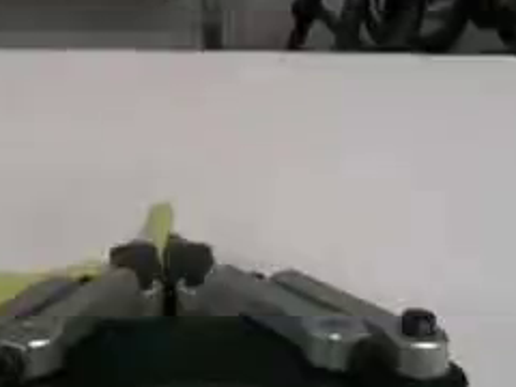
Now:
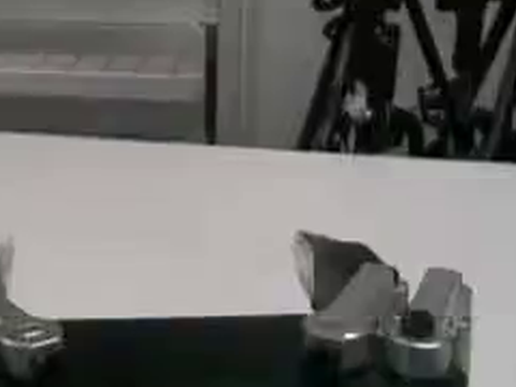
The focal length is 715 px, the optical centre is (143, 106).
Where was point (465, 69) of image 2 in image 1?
out of view
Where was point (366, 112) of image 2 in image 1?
out of view
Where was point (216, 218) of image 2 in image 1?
[333, 249]
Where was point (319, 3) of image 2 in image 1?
out of view
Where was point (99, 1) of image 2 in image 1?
out of view
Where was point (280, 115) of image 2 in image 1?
out of view
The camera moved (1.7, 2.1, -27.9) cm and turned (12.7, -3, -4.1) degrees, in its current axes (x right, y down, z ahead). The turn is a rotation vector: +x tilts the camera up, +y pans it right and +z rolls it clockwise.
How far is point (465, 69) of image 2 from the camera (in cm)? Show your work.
Same point in image 1: out of view, so can't triangulate
Depth ≈ 112.6 cm
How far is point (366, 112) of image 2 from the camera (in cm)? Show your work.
Same point in image 1: out of view, so can't triangulate
Depth ≈ 107.3 cm
